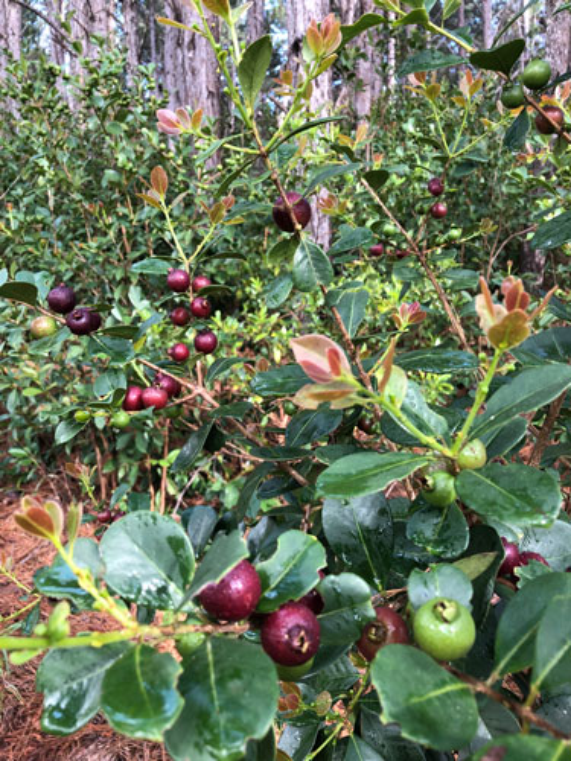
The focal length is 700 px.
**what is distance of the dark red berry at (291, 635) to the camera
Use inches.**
Roughly 11.9 in from the viewpoint.

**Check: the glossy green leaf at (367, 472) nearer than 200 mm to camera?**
nope

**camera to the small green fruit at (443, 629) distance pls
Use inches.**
I'd say 11.5 in.

